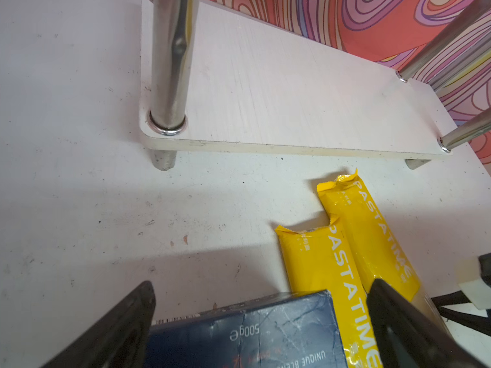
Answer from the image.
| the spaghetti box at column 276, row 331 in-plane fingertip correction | right by 11 mm, then down by 57 mm |
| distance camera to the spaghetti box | 135 mm |
